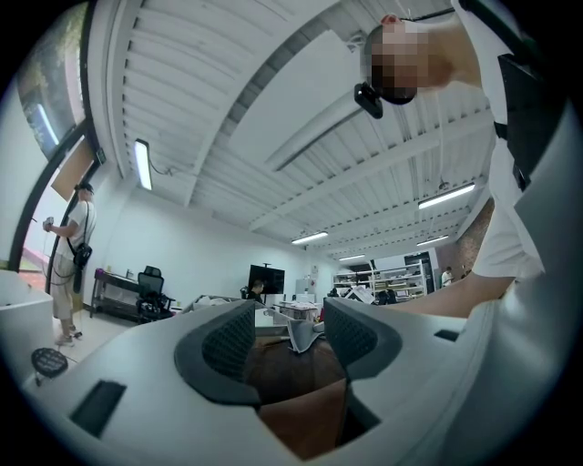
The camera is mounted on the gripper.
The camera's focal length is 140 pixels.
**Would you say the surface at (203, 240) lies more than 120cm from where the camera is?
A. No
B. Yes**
B.

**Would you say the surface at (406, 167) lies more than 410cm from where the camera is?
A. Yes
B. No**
B.

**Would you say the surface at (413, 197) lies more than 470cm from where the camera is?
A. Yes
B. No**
B.

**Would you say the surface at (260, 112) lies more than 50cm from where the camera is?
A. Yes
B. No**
A.

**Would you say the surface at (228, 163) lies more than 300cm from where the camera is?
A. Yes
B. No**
B.

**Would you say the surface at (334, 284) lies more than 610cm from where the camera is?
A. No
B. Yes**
A.

